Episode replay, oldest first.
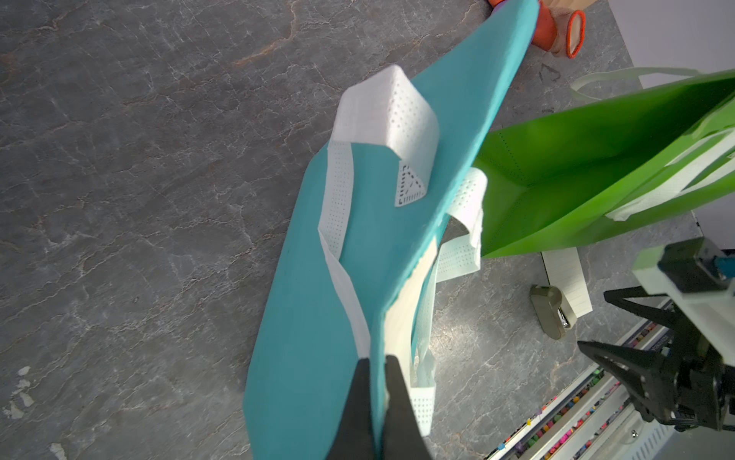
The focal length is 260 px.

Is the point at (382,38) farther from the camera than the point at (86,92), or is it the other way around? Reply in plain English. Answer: Looks like the point at (382,38).
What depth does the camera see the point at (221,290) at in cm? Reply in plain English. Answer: About 25.6cm from the camera.
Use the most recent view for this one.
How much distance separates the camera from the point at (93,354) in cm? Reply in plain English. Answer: 22.4cm or so.
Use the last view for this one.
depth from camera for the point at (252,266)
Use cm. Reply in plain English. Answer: It's 26.7cm away.
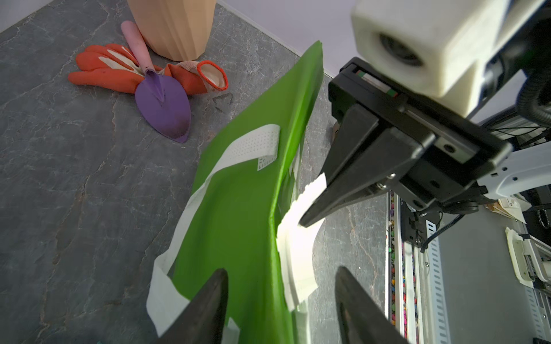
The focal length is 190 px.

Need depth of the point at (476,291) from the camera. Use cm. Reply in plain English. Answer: Close to 45.8cm.
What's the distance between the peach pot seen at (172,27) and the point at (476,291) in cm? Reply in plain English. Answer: 80.3cm or so.
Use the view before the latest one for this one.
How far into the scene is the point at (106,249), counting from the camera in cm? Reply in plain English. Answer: The camera is 23.5cm from the point at (106,249).
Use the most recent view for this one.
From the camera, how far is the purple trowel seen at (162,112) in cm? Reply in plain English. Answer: About 29.4cm from the camera.
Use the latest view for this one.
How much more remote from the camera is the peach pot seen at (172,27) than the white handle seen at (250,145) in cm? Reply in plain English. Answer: 15.0cm farther.
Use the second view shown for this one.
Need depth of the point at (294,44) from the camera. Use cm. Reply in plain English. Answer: I'd say 51.6cm.
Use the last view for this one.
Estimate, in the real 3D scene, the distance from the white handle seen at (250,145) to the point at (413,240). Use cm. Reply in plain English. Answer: Straight line: 46.1cm.
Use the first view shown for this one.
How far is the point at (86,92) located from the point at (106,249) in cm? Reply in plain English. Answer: Around 14.2cm.
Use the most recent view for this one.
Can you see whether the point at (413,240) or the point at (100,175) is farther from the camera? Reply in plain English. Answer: The farther one is the point at (413,240).
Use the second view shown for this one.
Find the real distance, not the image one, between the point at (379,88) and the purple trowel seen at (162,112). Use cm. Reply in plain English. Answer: About 29.8cm.
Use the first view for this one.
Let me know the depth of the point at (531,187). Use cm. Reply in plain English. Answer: 32.7cm or so.
